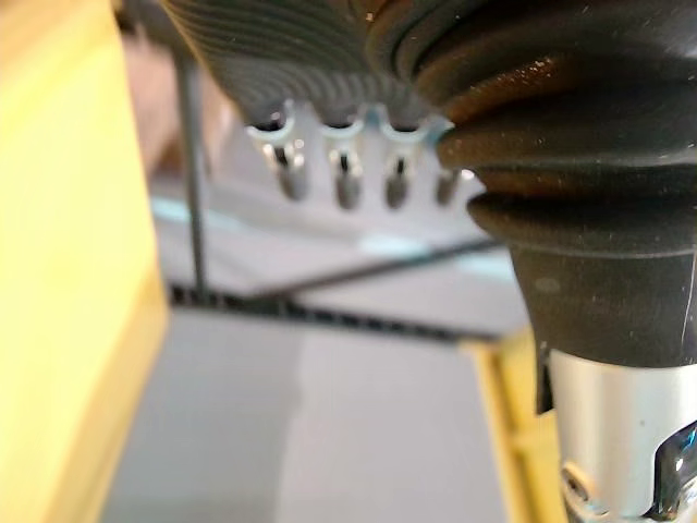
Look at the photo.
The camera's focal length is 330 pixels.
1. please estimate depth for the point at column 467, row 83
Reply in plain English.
About 61mm.
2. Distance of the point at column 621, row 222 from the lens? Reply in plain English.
That's 51mm.
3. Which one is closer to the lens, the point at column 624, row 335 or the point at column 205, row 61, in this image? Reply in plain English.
The point at column 624, row 335 is nearer the lens.
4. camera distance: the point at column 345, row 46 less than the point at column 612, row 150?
nope
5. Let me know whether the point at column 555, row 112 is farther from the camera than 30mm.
yep
